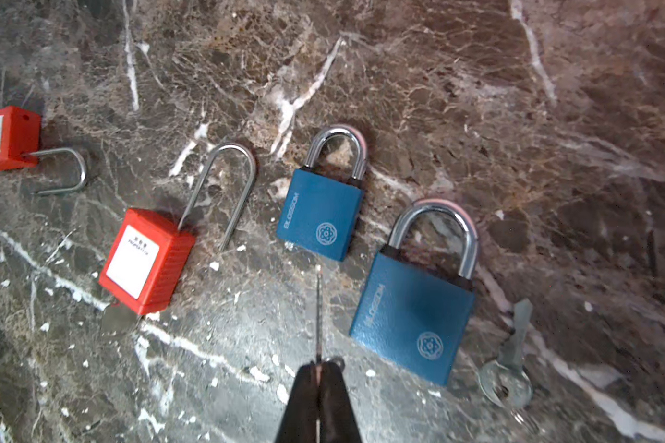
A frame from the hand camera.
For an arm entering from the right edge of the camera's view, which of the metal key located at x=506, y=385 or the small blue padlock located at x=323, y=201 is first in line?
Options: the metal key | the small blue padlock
the metal key
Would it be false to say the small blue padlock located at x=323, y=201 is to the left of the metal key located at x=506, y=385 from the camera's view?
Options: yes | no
no
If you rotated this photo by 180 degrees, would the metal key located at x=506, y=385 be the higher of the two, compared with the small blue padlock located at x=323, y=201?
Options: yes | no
yes
